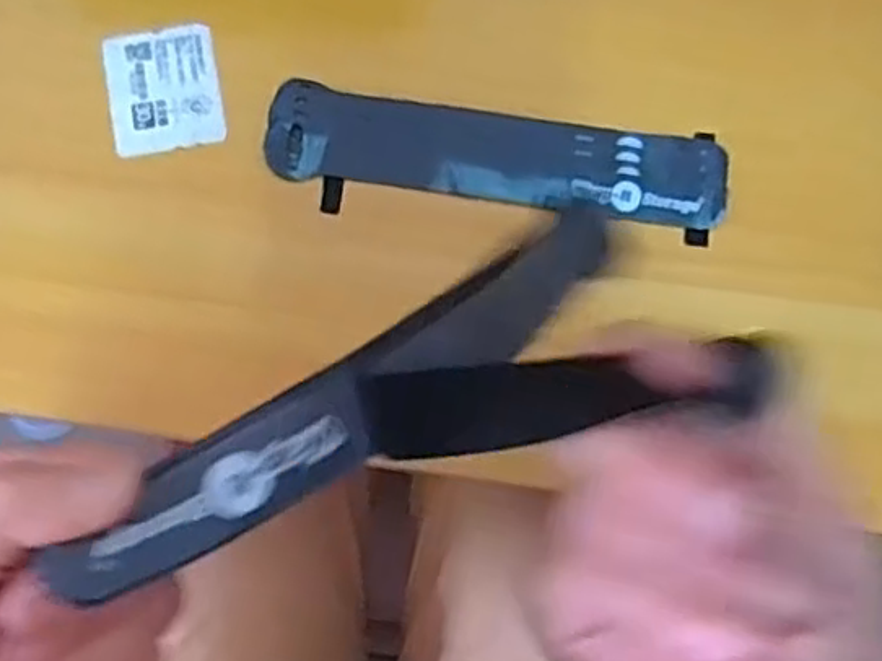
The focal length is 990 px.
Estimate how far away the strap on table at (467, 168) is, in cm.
43.9
